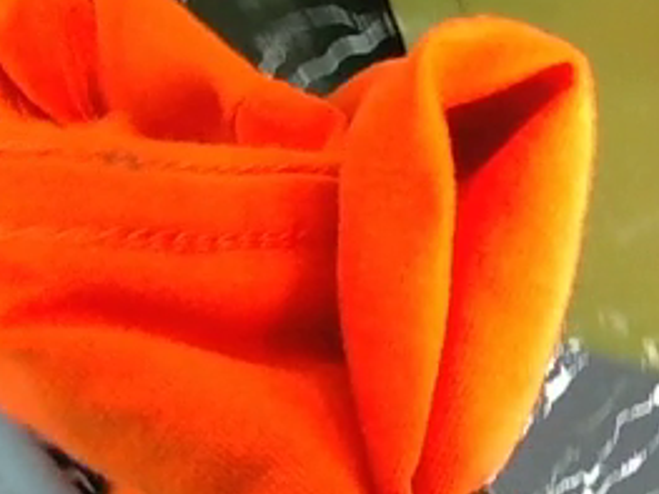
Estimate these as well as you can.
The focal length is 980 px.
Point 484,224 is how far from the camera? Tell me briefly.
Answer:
Along the camera's viewing axis, point 484,224 is 11.1 cm out.
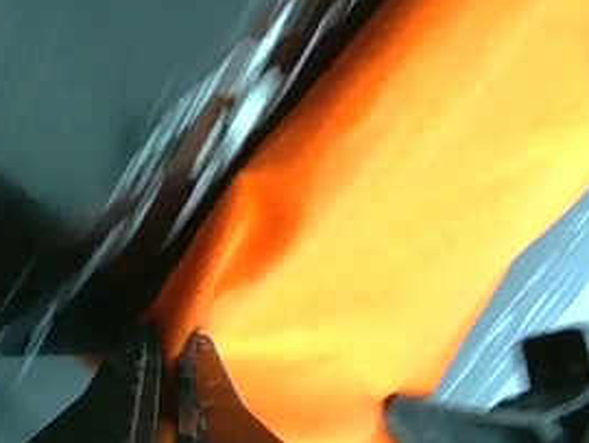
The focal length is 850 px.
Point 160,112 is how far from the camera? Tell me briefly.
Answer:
Along the camera's viewing axis, point 160,112 is 11.7 cm out.
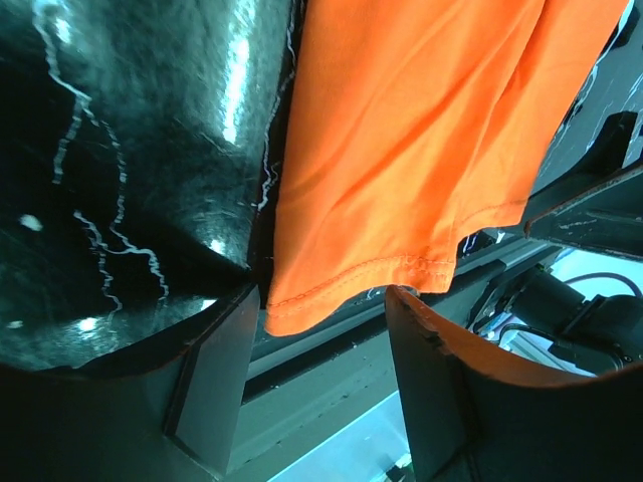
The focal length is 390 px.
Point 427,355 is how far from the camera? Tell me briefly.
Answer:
Along the camera's viewing axis, point 427,355 is 9.5 cm out.
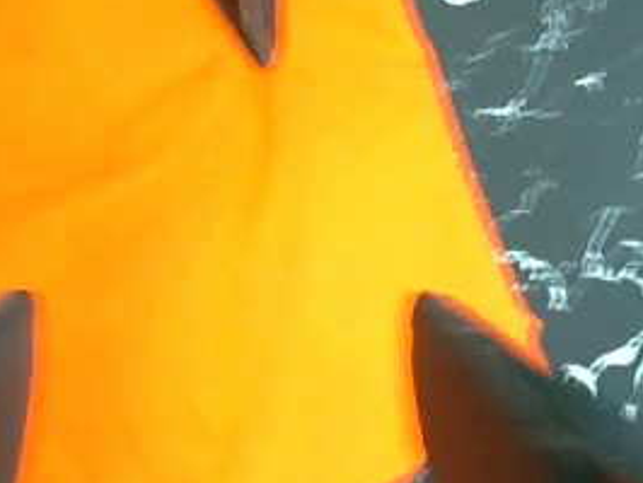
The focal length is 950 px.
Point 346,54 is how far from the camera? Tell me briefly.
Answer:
Along the camera's viewing axis, point 346,54 is 30.4 cm out.
